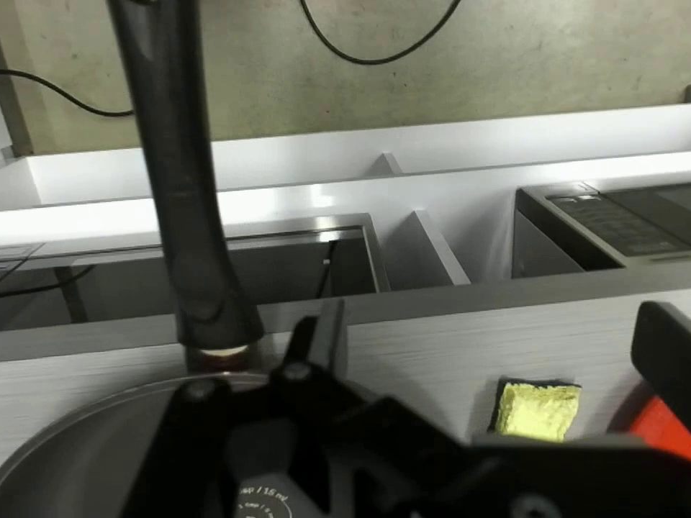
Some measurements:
Determine whether the handle at pixel column 180, row 193 is positioned at a distance of less than 0.3 m from the camera. (Y/N) Answer: Y
Tell me the distance from the camera to point column 678, row 319. A rough figure will do. Answer: 0.14 m
i need the depth for point column 384, row 369
A rough figure will do. Answer: 0.34 m
Report the depth value at point column 353, row 46. A rough figure will do. Answer: 1.15 m
Distance of point column 234, row 204 from the lens? A rough figure will do. Answer: 0.74 m
Estimate the camera's range to point column 597, row 39. A rough figure will do. Answer: 1.13 m
Please tell me the depth of point column 458, row 124 as seen from the camera. A rough figure will do. Answer: 1.10 m
